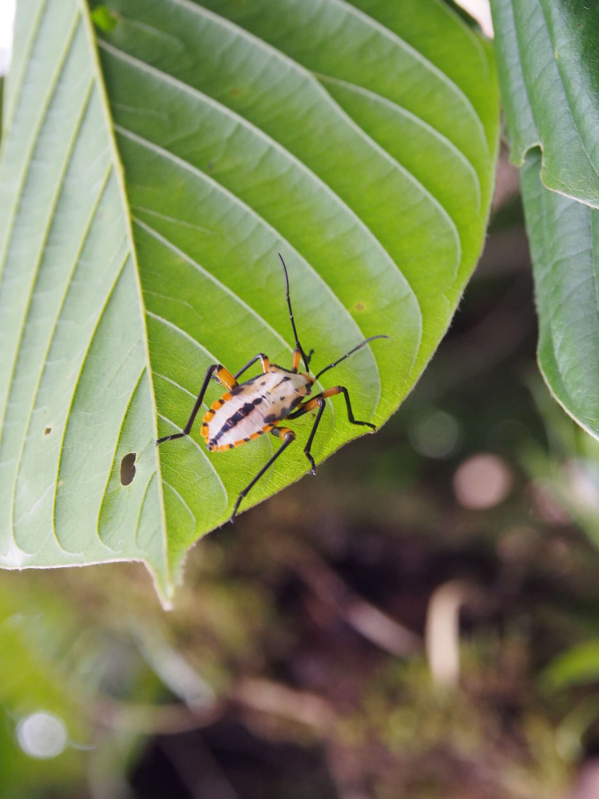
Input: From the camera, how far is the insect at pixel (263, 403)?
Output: 4.4 inches
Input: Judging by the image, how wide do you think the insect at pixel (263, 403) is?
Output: 0.7 inches
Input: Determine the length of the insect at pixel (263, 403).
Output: 1.4 inches
